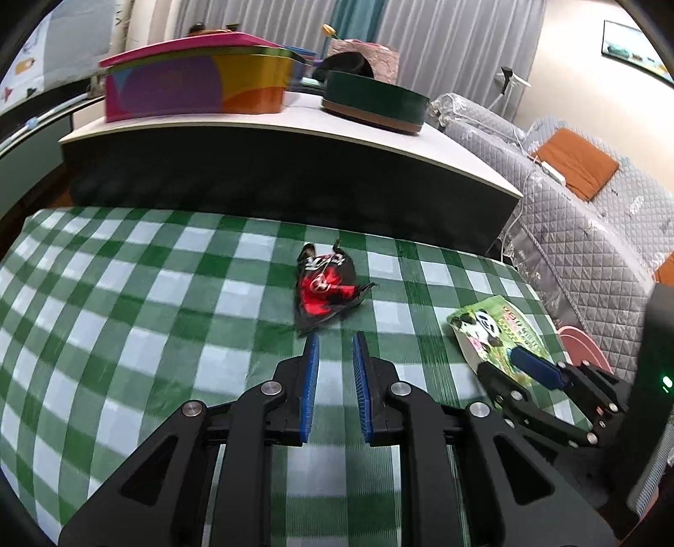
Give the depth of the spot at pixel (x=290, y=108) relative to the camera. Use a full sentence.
From where the picture was taken, the spot at pixel (x=290, y=108) is about 0.264 m away.
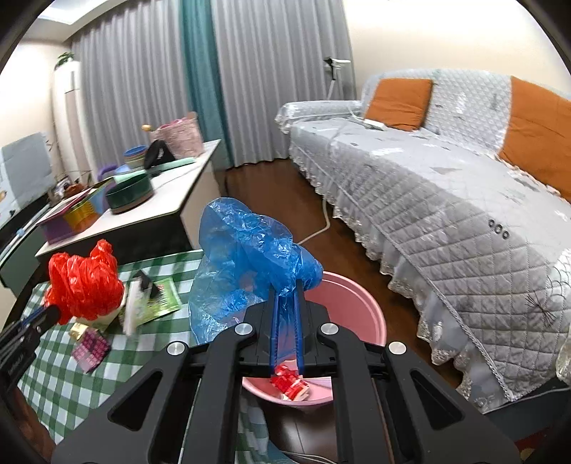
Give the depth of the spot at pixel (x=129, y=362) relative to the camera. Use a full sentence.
From where the picture was taken, the spot at pixel (x=129, y=362) is about 0.218 m away.
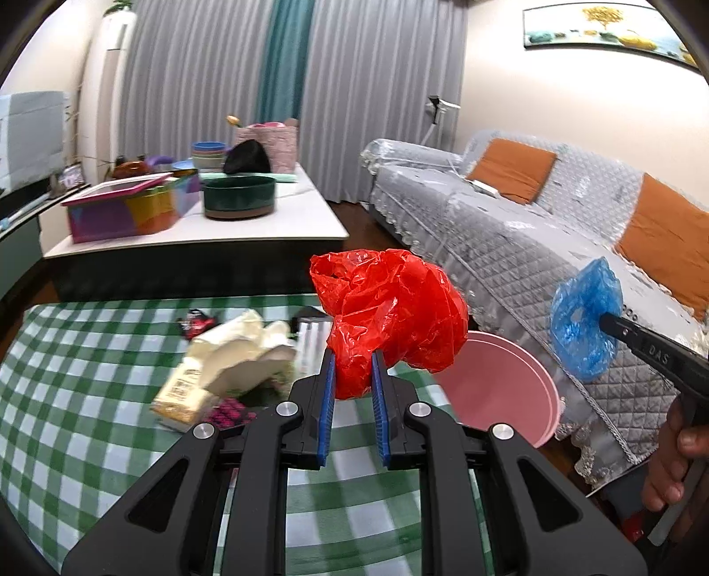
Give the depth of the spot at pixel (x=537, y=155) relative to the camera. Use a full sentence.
From where the picture was taken, the spot at pixel (x=537, y=155) is about 1.097 m away.
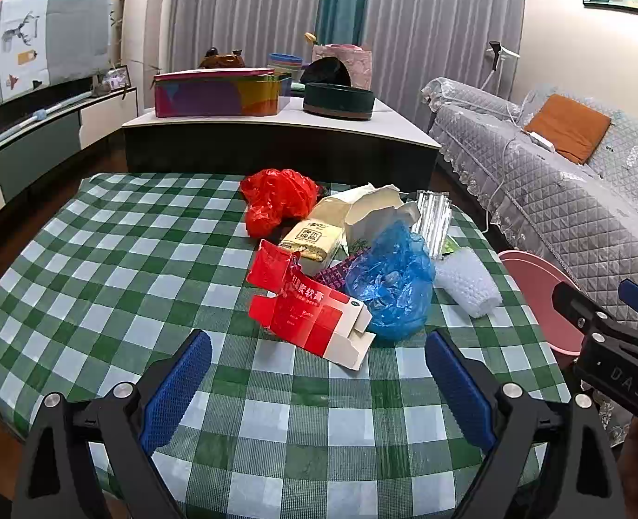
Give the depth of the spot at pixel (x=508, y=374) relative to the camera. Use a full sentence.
From where the picture was taken, the spot at pixel (x=508, y=374) is about 0.213 m away.
